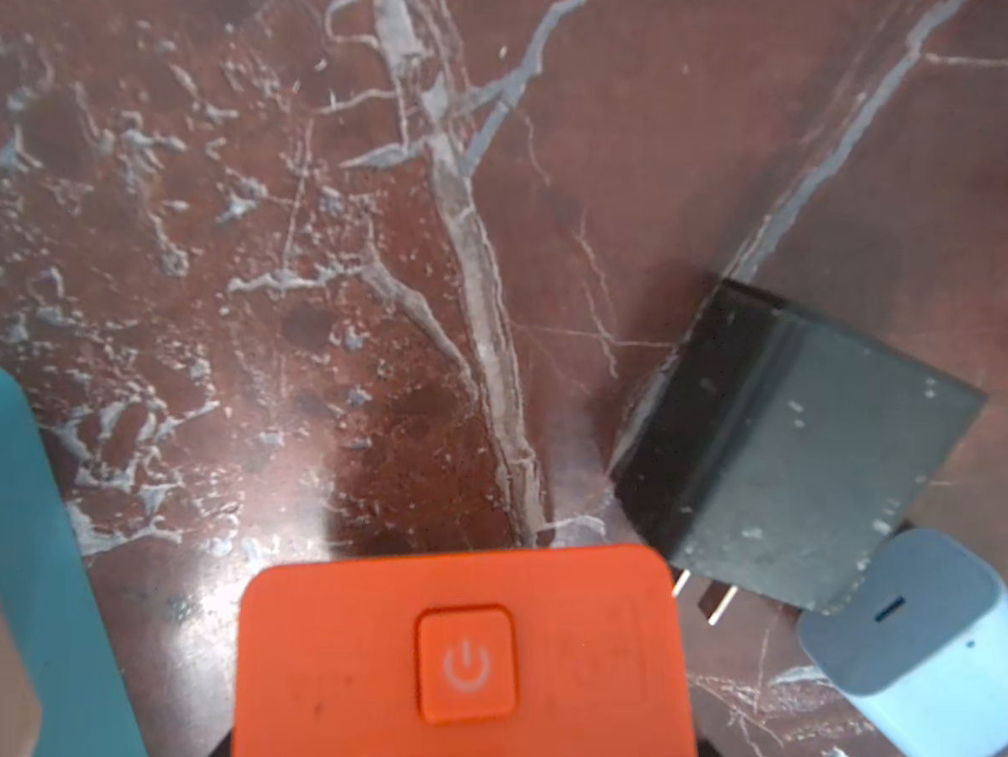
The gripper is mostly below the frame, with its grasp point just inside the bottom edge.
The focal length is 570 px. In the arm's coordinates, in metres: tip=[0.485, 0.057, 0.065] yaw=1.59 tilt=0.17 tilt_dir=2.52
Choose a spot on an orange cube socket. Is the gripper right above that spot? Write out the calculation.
Orange cube socket: at (463, 706)
Going straight down, the gripper lands at: (445, 570)
Offset right in the image ≈ -0.003 m
Offset up in the image ≈ 0.023 m (measured in the arm's xy plane; from this camera angle, the point appears below the landing spot)
Image right, in the arm's axes = (cos(yaw), sin(yaw)) = (cos(1.59), sin(1.59)) = (-0.019, 1.000)
Image up, in the arm's axes = (-sin(yaw), cos(yaw)) = (-1.000, -0.019)
Move = offset right * image right + offset up * image up = -0.003 * (-0.019, 1.000) + 0.023 * (-1.000, -0.019) = (-0.023, -0.003) m
Target = tip + move = (0.485, 0.057) + (-0.023, -0.003) = (0.462, 0.054) m
Distance to move = sqrt((-0.023)^2 + (-0.003)^2) = 0.023 m
Lined up (within 0.02 m)? 0.023 >= 0.02, so no
